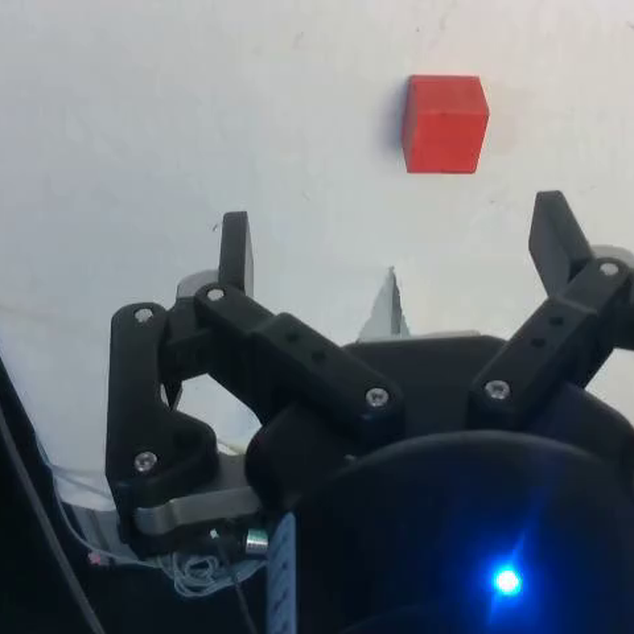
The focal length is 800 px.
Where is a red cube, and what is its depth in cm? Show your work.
Pixel: (447, 111)
Edge pixels: (445, 75), (445, 172)
Apparent span = 172 − 75 = 97 px
Real span ≈ 6.7 cm
Distance from the camera = focal length × real span / apparent span = 800 × 6.7 / 97 = 55.3 cm
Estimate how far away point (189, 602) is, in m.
1.074
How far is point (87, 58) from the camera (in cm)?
56.3
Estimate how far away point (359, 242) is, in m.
0.680
